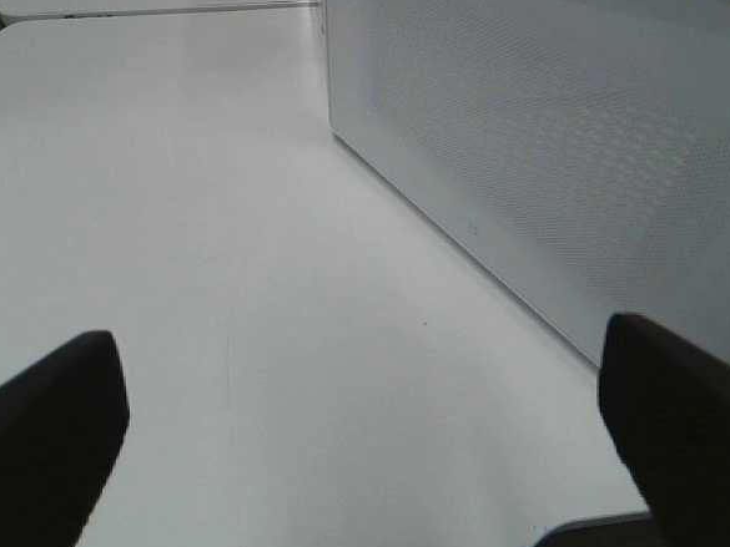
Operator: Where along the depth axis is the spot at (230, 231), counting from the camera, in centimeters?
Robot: 48.8
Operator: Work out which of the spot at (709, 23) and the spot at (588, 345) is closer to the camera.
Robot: spot at (709, 23)
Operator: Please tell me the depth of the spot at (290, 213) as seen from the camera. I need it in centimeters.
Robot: 50.0
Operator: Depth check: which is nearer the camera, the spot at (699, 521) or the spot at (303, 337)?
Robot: spot at (699, 521)
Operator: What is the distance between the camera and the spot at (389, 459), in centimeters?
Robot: 37.6
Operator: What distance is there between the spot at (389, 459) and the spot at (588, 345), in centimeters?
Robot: 14.8
